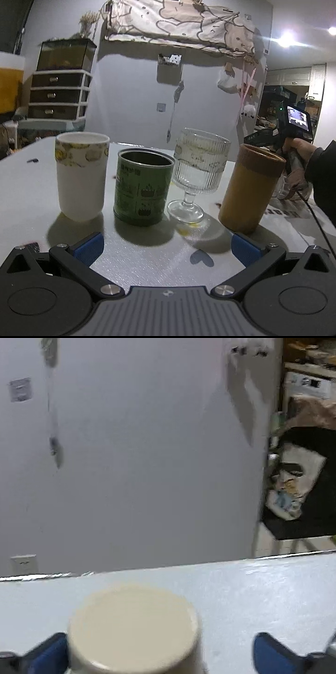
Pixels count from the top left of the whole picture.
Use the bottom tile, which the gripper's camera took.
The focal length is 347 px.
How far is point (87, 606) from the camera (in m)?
0.131
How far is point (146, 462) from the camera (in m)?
0.904
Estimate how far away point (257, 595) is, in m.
0.303
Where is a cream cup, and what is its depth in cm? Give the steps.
Position in the image: (134, 647)
Opposite edges: (69, 663), (201, 654)
Apparent size = sqrt((201 - 69)**2 + (663 - 654)**2) = 132 px
Actual size ~ 5.0 cm
Distance = focal length * actual size / apparent size = 347 * 5.0 / 132 = 13.1 cm
